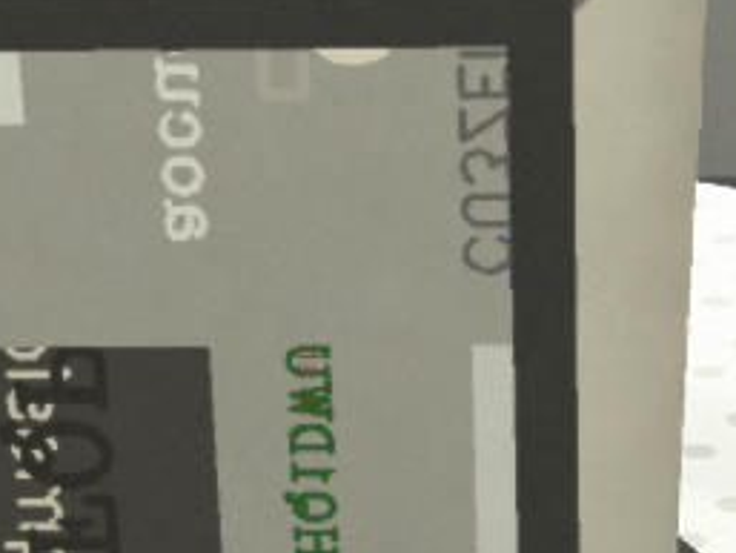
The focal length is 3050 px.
As for the point at x=662, y=345 and the point at x=233, y=210, the farther away is the point at x=662, y=345.
From the viewpoint of this photo, the point at x=221, y=525 is 0.446 m away.
Relative to the camera, the point at x=276, y=287 sits at a depth of 0.431 m.
By my estimate, the point at x=204, y=267 is 0.431 m from the camera.
The depth of the point at x=350, y=207 is 0.426 m.
